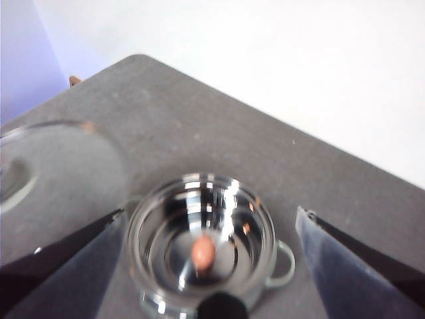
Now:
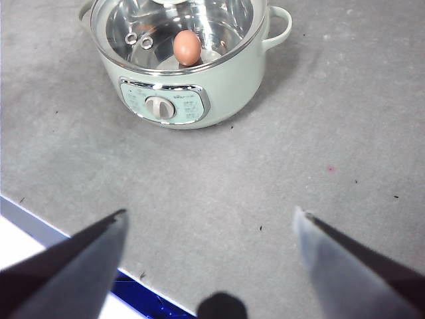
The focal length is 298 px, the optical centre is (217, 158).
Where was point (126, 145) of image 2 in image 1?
out of view
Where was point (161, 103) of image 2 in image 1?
out of view
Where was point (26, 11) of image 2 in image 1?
[71, 151]
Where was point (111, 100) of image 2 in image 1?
[126, 270]
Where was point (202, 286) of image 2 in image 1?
out of view
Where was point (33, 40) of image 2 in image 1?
[72, 185]
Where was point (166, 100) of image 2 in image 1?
out of view
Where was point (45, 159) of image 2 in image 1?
out of view
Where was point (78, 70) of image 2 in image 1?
hidden
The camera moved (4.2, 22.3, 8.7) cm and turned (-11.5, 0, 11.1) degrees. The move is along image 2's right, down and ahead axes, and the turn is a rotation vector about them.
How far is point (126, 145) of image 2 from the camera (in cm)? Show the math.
In image 1: out of view, so can't triangulate
Depth by eye: about 47.1 cm
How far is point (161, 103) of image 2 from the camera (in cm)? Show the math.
In image 1: out of view, so can't triangulate
Depth by eye: about 38.0 cm
